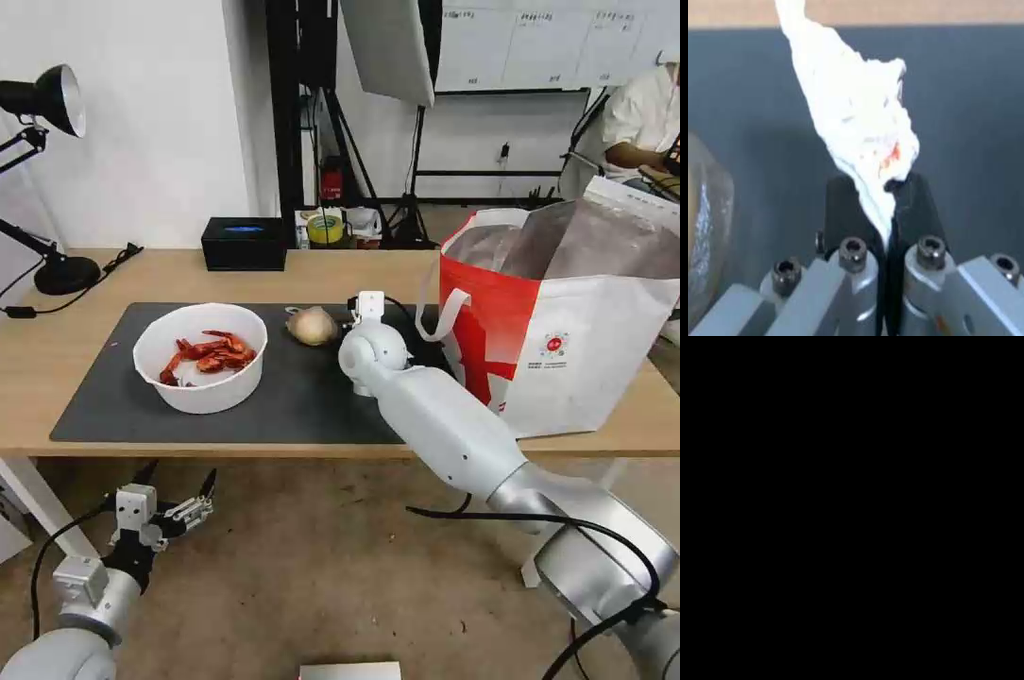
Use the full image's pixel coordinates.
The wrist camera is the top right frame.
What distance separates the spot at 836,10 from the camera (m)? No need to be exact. 0.23m
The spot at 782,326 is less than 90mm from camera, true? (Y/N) Y
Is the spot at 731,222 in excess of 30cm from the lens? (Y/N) N
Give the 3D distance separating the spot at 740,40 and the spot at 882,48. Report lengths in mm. 91mm
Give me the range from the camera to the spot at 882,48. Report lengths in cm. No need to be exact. 21cm
